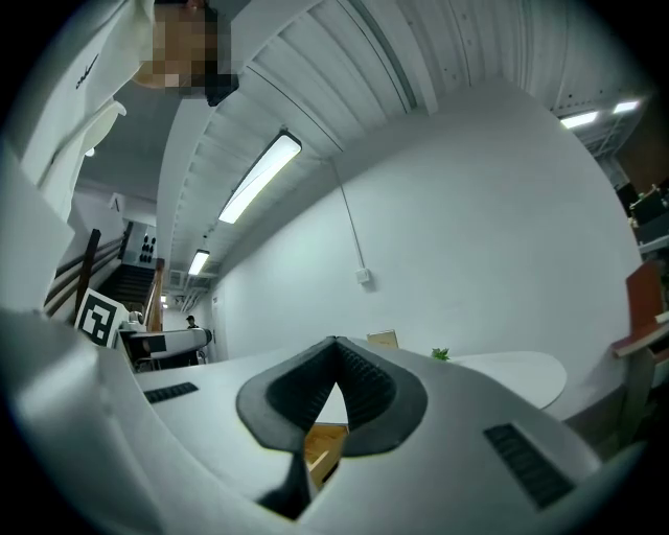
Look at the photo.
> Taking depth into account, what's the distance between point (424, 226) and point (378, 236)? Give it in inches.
12.3 inches or so.
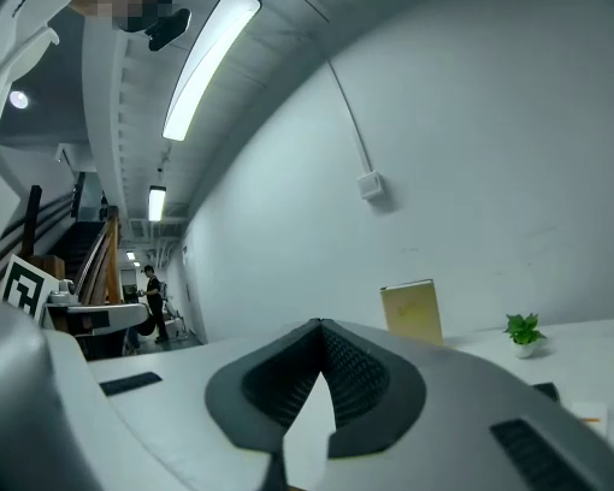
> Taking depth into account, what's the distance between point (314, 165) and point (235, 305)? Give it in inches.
58.5 inches or so.
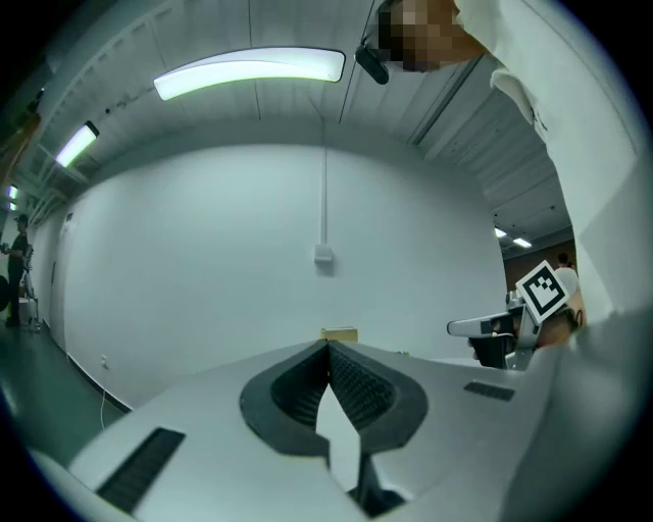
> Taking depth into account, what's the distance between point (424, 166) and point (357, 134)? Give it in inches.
27.7 inches or so.
